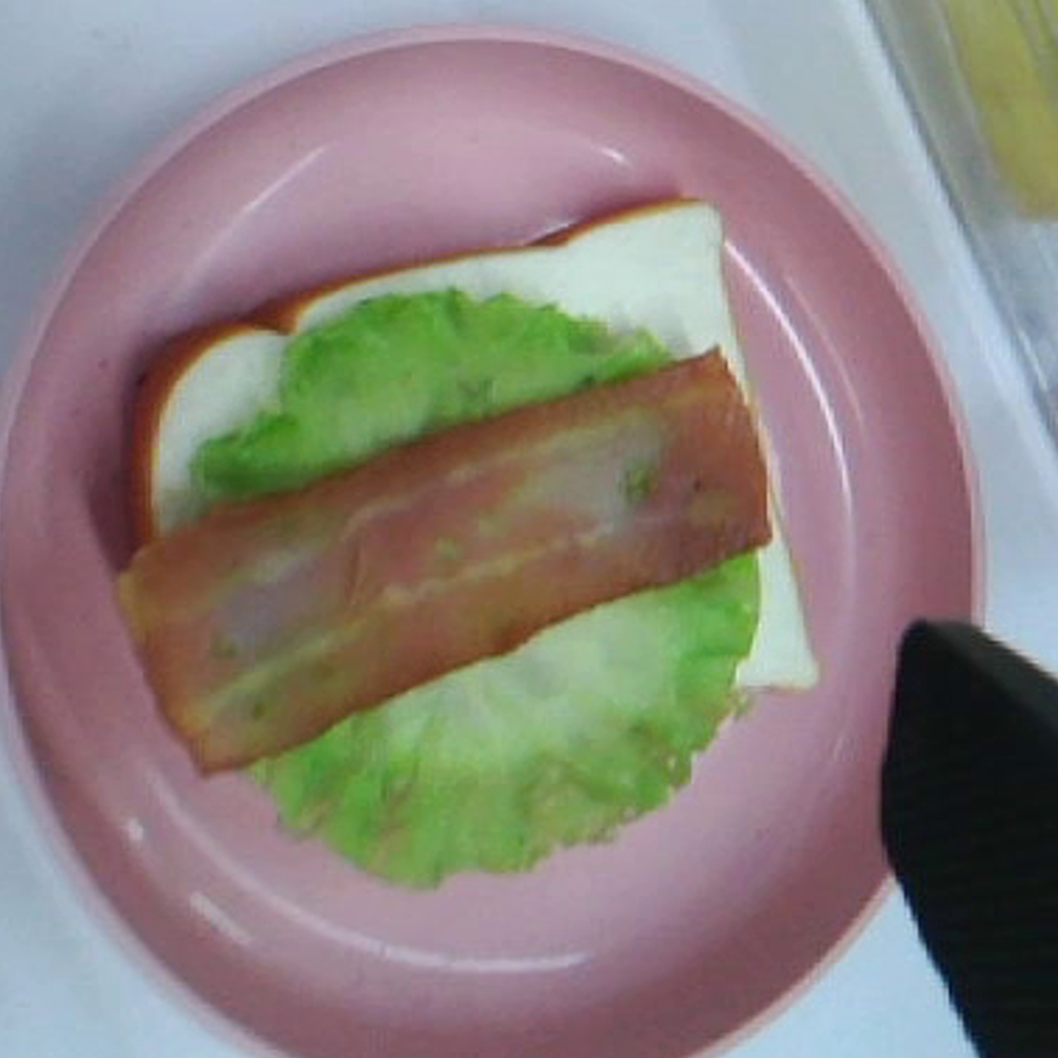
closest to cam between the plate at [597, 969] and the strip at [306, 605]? The strip.
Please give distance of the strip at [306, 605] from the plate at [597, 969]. Roughly 10.8 cm.
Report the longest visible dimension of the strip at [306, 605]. Roughly 12.6 cm.
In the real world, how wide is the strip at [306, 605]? Roughly 4.2 cm.
